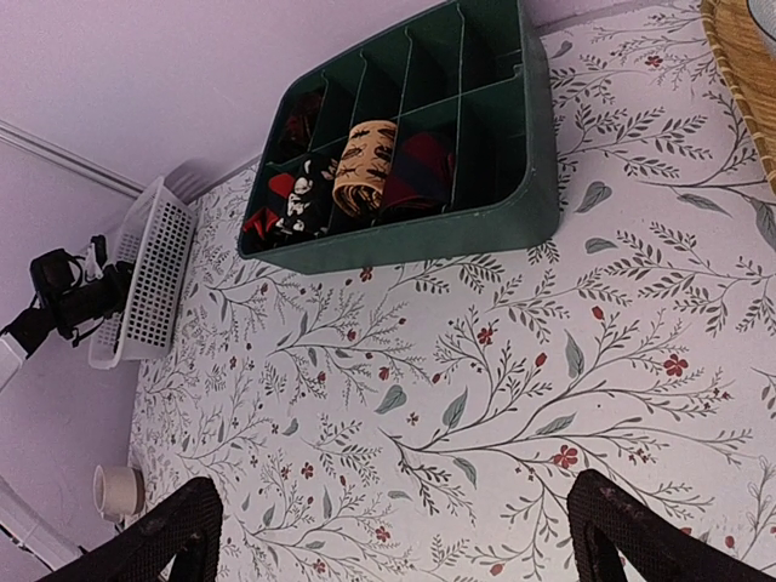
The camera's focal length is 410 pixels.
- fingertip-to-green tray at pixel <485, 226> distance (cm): 19.3
